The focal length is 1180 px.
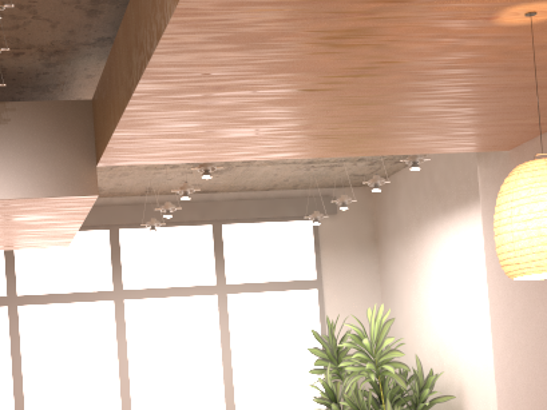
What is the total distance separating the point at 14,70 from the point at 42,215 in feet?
3.19

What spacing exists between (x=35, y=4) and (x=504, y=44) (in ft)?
7.53

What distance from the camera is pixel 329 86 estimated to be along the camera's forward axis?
223 inches

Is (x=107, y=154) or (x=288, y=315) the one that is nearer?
(x=107, y=154)

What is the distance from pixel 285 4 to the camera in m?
4.46

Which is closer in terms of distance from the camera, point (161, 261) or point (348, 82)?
point (348, 82)

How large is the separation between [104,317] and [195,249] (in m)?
1.12

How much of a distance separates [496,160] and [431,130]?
112 centimetres

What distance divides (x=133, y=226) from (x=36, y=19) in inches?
212

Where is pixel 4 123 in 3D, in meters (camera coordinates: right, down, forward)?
(-1.57, -0.48, 6.88)

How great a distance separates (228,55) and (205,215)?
6.64 metres

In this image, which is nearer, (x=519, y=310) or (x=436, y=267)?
(x=519, y=310)

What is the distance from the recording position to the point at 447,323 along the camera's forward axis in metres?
10.4

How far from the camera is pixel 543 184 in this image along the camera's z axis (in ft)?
15.0

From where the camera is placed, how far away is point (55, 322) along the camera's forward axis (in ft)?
36.4

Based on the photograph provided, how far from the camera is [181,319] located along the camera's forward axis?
11403 mm

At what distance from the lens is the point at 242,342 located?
11.5 m

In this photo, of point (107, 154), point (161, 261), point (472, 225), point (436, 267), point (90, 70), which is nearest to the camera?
point (107, 154)

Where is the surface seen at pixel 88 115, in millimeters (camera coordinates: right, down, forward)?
(-1090, -527, 7017)

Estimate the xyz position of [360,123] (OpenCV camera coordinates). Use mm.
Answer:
(458, -427, 6501)

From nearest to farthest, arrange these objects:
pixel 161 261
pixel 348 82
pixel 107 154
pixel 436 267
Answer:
pixel 348 82, pixel 107 154, pixel 436 267, pixel 161 261

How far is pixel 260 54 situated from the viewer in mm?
5044

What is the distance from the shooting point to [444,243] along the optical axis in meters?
10.4
